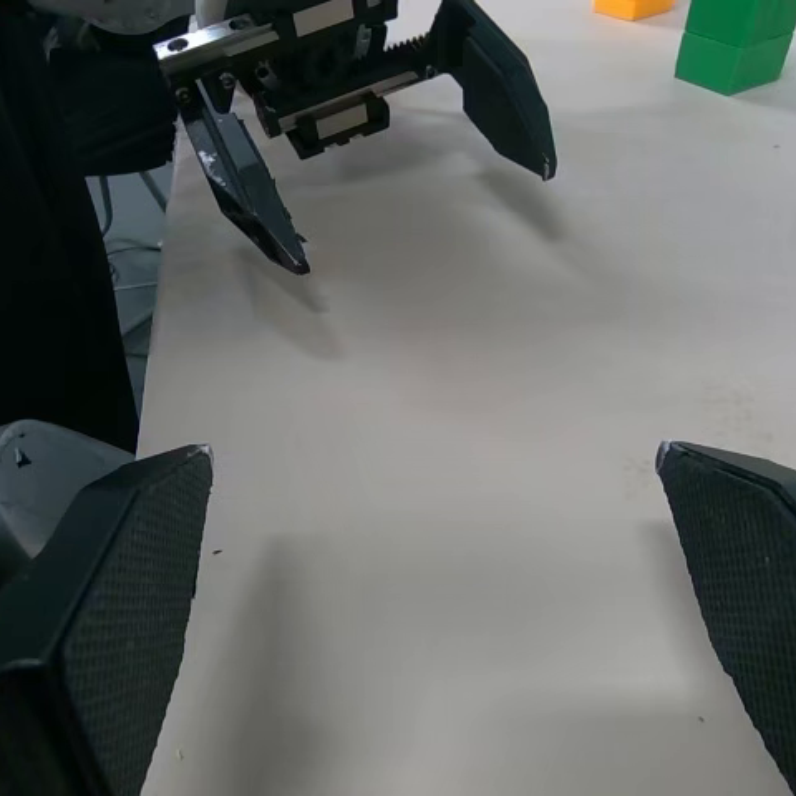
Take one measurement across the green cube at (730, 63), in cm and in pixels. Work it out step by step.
Actual size: about 4.2 cm
Edge pixels: (677, 62), (783, 64)
Size in pixels = sqrt((783 - 677)^2 + (64 - 62)^2) = 106 px
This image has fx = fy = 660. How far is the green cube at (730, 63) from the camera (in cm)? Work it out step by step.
Depth = focal length * actual size / size in pixels = 660 * 4.2 / 106 = 26.2 cm
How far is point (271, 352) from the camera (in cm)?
17.5
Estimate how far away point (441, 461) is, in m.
0.142
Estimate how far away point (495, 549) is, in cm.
12.5
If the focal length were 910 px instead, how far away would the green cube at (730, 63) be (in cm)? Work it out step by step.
Depth = focal length * actual size / size in pixels = 910 * 4.2 / 106 = 36.1 cm
